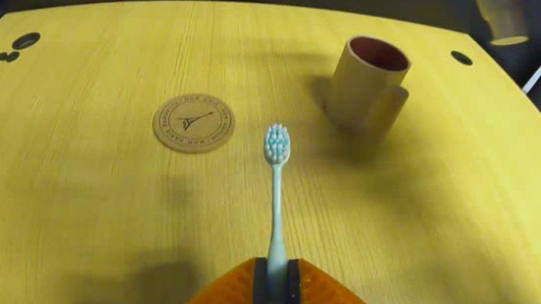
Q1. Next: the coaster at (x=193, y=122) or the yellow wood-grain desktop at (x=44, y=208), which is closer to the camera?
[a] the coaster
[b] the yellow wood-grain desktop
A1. [b]

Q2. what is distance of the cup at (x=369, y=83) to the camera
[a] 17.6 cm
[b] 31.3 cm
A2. [b]

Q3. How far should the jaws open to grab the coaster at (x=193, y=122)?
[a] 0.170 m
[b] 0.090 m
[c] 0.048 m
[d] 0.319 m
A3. [b]

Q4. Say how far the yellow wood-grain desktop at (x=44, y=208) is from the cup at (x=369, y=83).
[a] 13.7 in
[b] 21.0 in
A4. [a]

